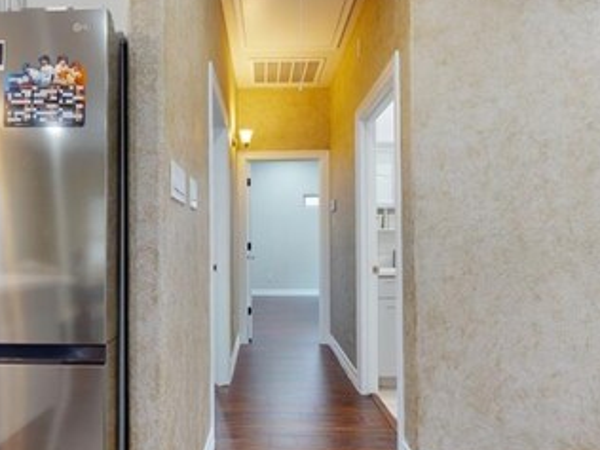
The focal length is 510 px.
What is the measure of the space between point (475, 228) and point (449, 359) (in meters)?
0.66

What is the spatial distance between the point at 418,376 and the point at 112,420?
1622 millimetres

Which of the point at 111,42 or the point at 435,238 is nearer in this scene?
the point at 111,42

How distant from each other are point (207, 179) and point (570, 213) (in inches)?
72.6

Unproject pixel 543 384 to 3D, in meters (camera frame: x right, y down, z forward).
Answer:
(1.18, 0.78, 2.63)

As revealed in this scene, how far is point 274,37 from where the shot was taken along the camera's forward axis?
4.31 m

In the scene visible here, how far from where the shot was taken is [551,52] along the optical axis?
270cm

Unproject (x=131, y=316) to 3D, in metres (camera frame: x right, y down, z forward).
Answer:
(-0.52, 0.28, 1.53)

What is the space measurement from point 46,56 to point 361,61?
2829 mm

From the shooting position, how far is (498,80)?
2.67m

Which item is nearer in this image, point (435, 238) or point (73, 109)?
point (73, 109)

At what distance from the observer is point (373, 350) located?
3.97 metres

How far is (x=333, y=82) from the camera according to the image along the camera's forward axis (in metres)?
5.38

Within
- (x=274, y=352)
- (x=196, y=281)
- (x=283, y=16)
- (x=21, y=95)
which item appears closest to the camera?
(x=21, y=95)

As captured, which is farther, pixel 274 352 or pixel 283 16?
pixel 274 352

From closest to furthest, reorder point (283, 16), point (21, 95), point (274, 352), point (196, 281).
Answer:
point (21, 95), point (196, 281), point (283, 16), point (274, 352)

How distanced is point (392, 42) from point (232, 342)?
2.89 metres

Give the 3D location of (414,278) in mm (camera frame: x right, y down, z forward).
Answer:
(559, 268, 2629)

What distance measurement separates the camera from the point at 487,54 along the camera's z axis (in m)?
2.67

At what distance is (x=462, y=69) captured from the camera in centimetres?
266

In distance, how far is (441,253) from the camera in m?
2.62

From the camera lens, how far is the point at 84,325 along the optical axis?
1383 mm

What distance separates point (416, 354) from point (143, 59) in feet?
6.18
